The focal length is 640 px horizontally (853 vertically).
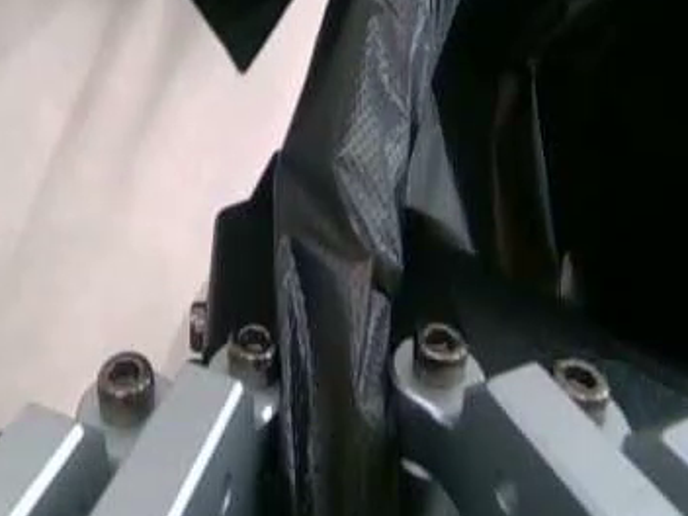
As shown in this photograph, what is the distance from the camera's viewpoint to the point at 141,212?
0.530m

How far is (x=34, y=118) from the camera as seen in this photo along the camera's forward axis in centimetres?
40.3

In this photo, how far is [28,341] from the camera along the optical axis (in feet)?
1.677

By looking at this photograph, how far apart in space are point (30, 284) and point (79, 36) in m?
0.170

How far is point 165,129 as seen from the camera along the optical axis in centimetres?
49.9

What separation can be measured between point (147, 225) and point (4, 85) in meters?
0.184

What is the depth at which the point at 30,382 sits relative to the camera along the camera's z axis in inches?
21.20

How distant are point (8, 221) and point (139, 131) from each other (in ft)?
0.363

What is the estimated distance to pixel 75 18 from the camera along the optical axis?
386mm

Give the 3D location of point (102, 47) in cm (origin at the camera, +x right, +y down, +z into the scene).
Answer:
(-16.7, -10.9, 41.4)

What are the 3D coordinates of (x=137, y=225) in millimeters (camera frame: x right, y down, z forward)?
(-180, -21, 534)

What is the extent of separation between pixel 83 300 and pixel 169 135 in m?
0.137

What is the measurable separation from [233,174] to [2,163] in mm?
227

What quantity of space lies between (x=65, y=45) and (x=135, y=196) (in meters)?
0.140

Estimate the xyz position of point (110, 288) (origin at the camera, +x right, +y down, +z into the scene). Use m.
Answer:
(-0.210, 0.021, 0.552)

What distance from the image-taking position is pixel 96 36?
406mm

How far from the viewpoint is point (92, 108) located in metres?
0.436

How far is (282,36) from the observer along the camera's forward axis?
0.540 metres
